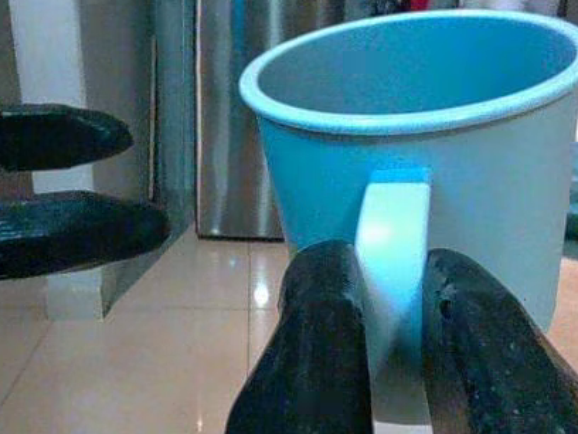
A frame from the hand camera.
[INFO] camera range gap pixel column 439, row 80 over pixel column 315, row 139: 6.3 centimeters
[INFO] viewer distance to pixel column 313, row 192: 12.2 centimeters
[INFO] farthest of pixel column 71, row 21 and pixel column 359, row 318: pixel column 71, row 21
[INFO] pixel column 99, row 256 depth (from camera): 18.8 centimeters
[INFO] Euclidean pixel column 71, row 21–pixel column 99, row 256: 106.1 centimeters
